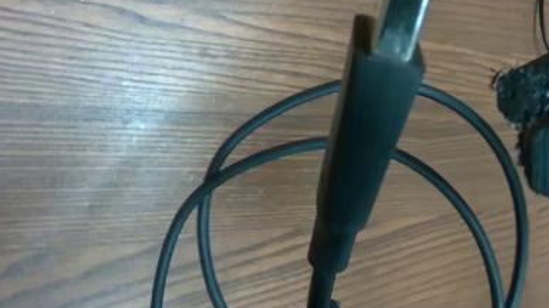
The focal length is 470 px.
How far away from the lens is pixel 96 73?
12.43 inches

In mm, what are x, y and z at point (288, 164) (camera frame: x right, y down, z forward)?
(12, 8, 369)

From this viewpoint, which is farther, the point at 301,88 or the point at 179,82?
the point at 301,88

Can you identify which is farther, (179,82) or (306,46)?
(306,46)

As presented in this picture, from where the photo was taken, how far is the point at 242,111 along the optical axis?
355mm

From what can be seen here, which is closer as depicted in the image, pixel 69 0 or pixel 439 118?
pixel 69 0

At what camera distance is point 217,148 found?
1.136 ft

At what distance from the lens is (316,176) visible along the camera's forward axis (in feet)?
1.242

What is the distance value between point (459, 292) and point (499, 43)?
25.9cm

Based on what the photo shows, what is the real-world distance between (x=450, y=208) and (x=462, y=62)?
144 mm

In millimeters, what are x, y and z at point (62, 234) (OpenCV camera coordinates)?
(-133, 51, 305)

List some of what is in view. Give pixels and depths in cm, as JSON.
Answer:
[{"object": "plug", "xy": [379, 90], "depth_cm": 7.0}]

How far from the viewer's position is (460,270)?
0.441 m

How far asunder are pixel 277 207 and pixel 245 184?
0.104 feet

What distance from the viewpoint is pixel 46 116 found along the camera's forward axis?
0.303 m

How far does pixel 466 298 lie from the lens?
1.456 ft

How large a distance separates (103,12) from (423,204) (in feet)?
1.000

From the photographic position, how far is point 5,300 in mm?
292
